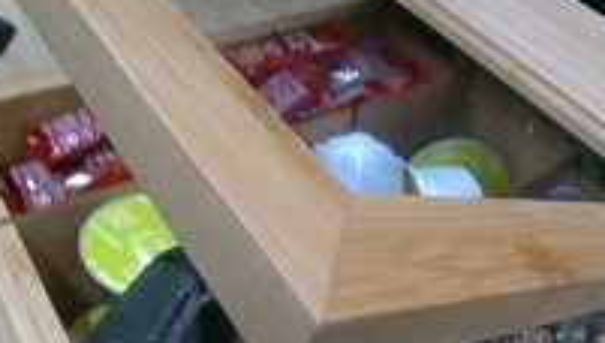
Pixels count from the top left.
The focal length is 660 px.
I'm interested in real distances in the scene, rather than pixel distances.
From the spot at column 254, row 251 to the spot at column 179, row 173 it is 0.7 in.
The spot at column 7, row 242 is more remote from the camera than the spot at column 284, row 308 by 5.5 in.
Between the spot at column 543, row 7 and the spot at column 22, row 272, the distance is 18.0 in.
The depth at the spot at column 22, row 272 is 8.2 in.
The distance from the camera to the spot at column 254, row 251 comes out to 3.2 in.
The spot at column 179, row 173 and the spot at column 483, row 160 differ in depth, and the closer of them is the spot at column 179, row 173.
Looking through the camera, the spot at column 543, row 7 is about 20.8 in away.
